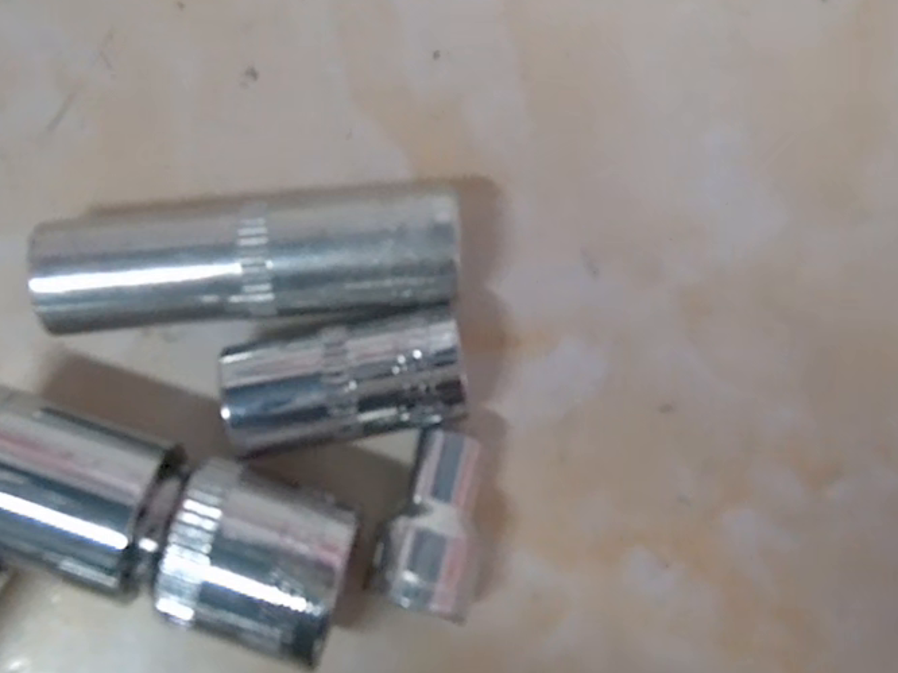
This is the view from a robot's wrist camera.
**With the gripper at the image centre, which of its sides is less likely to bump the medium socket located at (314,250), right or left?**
right

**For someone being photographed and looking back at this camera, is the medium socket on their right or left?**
right

